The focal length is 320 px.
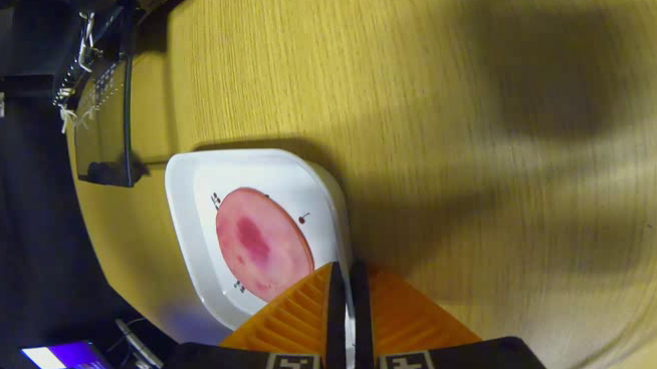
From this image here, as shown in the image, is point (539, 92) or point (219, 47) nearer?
point (539, 92)

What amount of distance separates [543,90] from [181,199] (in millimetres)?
226

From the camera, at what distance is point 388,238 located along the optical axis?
151 millimetres

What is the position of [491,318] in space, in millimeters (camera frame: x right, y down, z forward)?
(79, 83, 136)

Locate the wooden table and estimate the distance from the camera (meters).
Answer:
(505,61), 0.098 meters

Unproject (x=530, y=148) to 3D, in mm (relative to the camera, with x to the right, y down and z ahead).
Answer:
(76, -12, 104)

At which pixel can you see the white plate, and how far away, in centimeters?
(194,202), 22.3 centimeters

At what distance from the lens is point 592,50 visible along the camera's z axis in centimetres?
7.8

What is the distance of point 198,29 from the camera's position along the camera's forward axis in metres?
0.187

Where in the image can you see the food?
[262,244]

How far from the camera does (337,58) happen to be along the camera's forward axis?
0.136 meters

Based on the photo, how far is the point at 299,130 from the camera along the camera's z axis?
15.9 cm

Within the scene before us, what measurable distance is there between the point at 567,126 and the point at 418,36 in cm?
7.2

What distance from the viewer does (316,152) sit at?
15.7 centimetres

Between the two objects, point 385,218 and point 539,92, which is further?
point 385,218

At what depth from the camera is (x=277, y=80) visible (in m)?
0.159

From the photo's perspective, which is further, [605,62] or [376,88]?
[376,88]

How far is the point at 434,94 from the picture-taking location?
4.63 inches

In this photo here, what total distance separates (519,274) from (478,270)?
0.065 ft

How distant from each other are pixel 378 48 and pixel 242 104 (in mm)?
91
